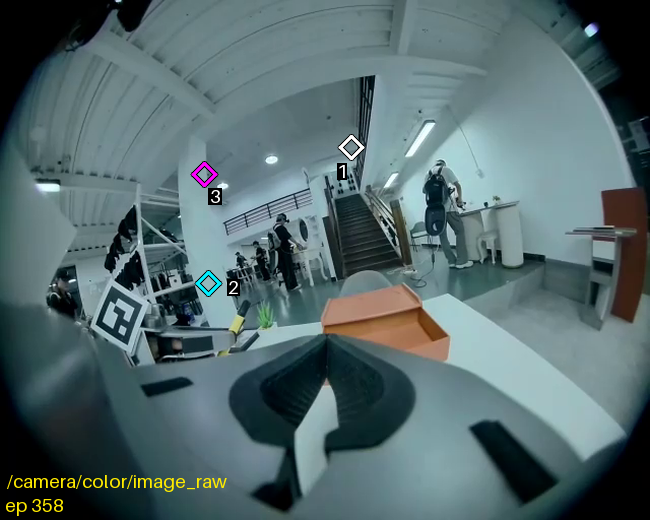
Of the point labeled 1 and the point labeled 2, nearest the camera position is the point labeled 2.
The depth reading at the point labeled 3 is 1.4 meters.
